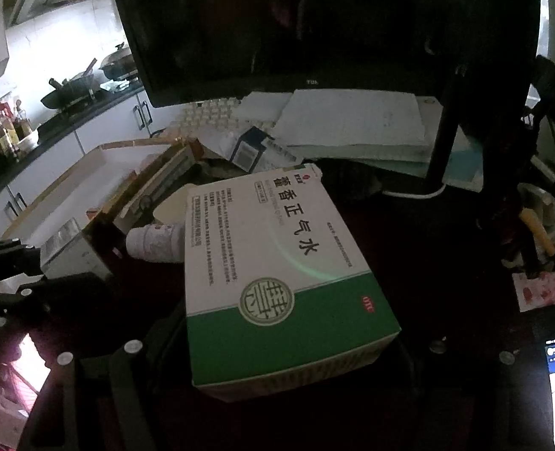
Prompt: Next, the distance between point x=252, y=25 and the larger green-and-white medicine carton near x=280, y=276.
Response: Straight line: 0.399 meters.

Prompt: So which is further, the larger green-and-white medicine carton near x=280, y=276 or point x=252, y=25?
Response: Point x=252, y=25 is the farther one.

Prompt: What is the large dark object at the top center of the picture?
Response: a TCL monitor or TV

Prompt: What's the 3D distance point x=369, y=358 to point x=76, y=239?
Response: Just about 0.157 meters.

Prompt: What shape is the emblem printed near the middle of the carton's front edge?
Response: The emblem is round.

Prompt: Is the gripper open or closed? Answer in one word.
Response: Open

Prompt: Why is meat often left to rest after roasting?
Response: Resting lets the juices settle back through the meat so that less runs out when it is cut.

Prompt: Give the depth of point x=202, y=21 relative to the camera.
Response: About 0.324 meters.

